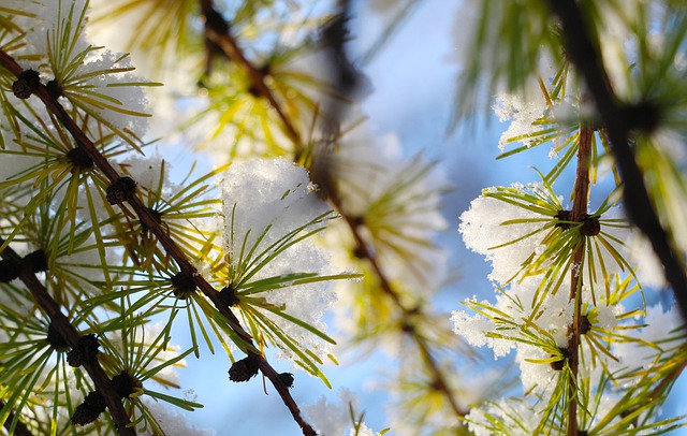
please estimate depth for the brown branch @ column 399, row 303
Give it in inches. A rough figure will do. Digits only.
11
